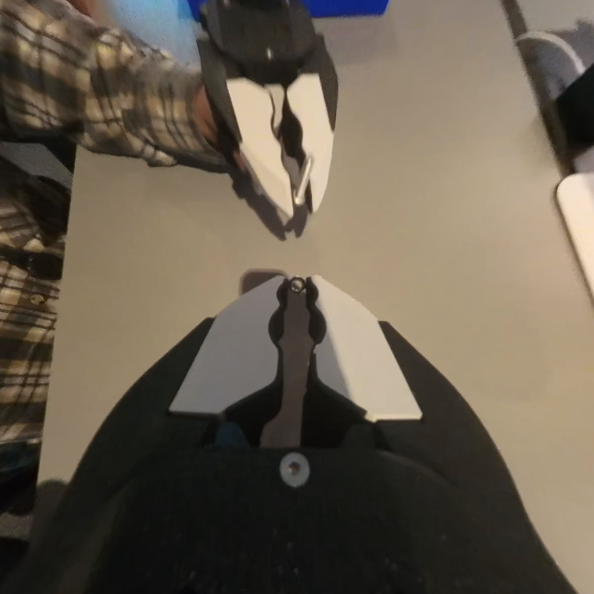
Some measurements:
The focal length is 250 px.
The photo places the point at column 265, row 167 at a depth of 16.5 cm.
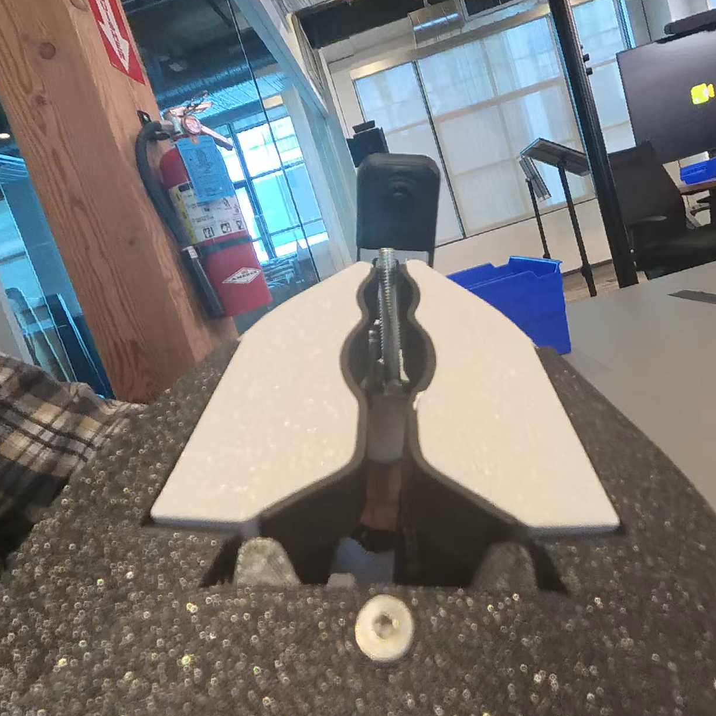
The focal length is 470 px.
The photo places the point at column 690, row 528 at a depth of 6.3 cm.
